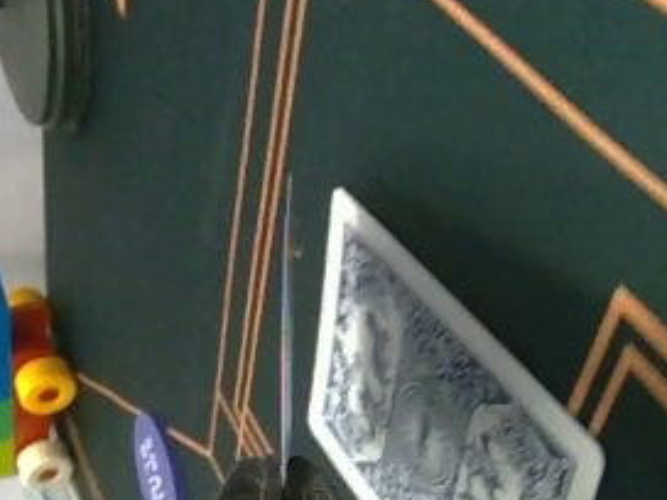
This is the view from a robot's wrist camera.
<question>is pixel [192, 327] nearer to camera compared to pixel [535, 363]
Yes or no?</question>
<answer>no</answer>
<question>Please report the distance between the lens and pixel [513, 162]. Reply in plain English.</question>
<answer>The camera is separated from pixel [513, 162] by 165 mm.</answer>
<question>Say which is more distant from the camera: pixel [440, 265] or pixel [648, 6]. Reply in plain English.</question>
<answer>Of pixel [440, 265] and pixel [648, 6], the one with the larger depth is pixel [440, 265].</answer>
